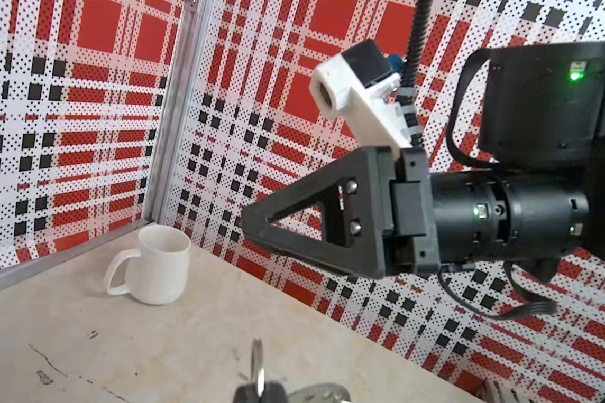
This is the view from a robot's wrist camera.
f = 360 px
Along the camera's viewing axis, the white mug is 517 millimetres out.
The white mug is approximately 105 millimetres in width.
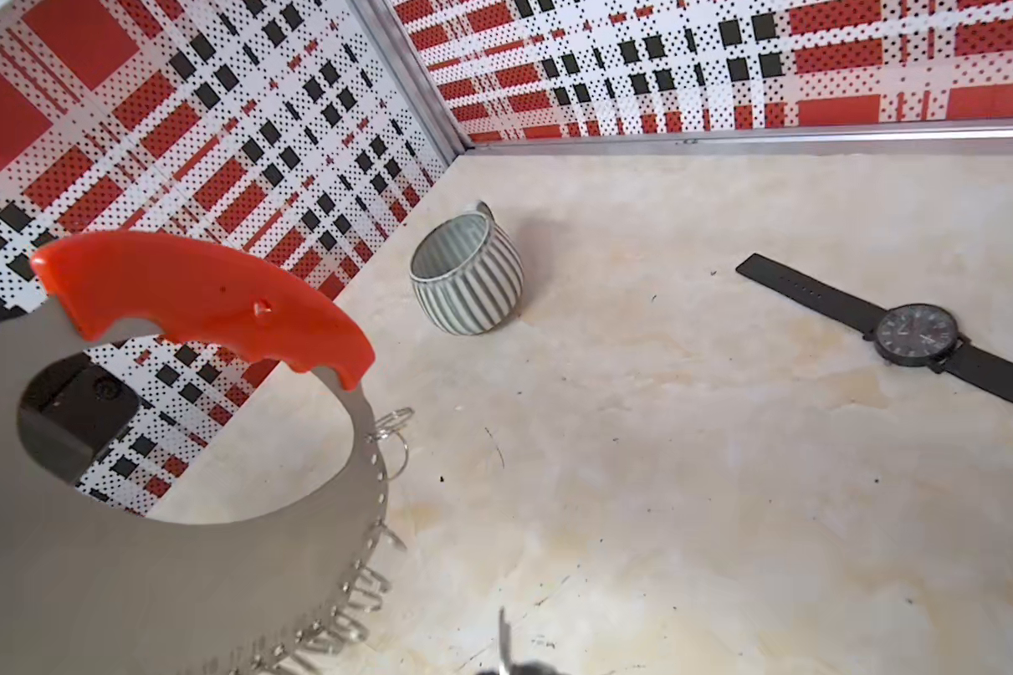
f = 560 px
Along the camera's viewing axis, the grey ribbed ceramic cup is 477 millimetres out.
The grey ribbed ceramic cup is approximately 96 millimetres in width.
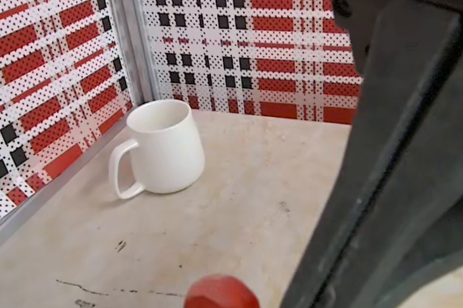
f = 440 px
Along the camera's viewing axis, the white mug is 538 millimetres out.
